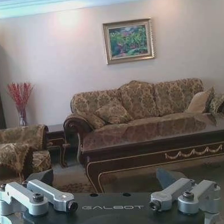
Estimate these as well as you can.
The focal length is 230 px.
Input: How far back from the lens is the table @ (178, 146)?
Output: Roughly 1.74 metres
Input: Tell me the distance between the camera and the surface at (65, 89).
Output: Roughly 3.63 metres
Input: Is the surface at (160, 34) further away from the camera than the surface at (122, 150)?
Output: Yes
